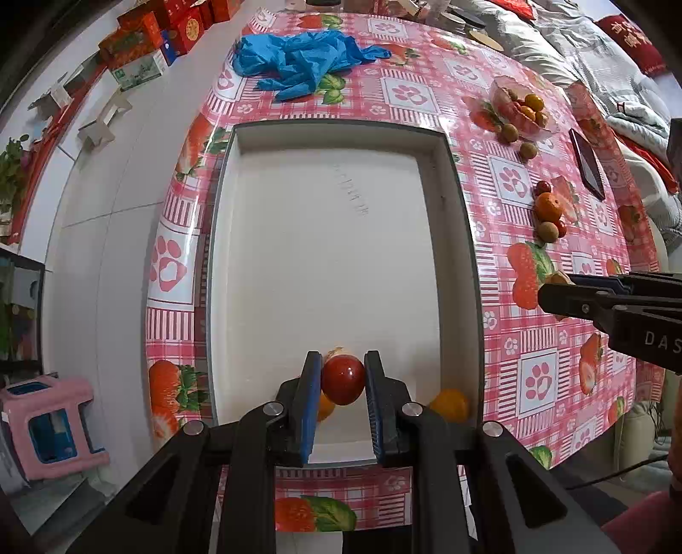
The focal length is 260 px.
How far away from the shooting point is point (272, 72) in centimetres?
25.5

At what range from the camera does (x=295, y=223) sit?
223 mm

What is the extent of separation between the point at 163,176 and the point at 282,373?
0.25m

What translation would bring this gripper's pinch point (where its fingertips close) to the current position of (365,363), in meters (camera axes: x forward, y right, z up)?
(-0.018, 0.010, 0.003)

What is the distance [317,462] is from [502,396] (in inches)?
7.58

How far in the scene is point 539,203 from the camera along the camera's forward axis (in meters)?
0.25

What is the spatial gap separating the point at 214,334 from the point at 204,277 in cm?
5.8

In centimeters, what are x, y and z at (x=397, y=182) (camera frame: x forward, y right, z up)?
(24.0, 5.3, 10.7)

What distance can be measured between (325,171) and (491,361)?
0.809 ft

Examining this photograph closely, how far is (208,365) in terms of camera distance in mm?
166

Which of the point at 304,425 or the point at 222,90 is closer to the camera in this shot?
the point at 304,425

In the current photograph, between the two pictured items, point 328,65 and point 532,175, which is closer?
point 328,65

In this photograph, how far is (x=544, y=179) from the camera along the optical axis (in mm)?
278

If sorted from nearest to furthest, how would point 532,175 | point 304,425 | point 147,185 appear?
point 304,425, point 147,185, point 532,175

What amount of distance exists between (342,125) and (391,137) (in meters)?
0.05

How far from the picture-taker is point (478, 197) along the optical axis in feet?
0.83

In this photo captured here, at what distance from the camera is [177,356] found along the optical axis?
0.607ft

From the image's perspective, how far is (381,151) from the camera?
0.24 meters

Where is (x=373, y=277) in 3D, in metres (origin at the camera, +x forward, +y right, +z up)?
(0.222, 0.025, 0.011)

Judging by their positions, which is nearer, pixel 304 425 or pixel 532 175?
pixel 304 425

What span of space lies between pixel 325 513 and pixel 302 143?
1.190 ft

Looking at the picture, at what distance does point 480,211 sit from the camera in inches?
9.86

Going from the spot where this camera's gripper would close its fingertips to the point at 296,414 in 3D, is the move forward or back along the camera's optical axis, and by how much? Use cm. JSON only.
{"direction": "back", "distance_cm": 5.3}

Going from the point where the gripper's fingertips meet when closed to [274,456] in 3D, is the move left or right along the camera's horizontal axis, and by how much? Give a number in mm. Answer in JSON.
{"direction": "left", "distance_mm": 20}

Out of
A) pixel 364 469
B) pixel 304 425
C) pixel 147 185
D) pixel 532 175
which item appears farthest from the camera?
pixel 532 175

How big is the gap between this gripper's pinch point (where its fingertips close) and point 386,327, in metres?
0.09

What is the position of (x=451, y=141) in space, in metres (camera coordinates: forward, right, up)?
(0.263, 0.130, 0.182)
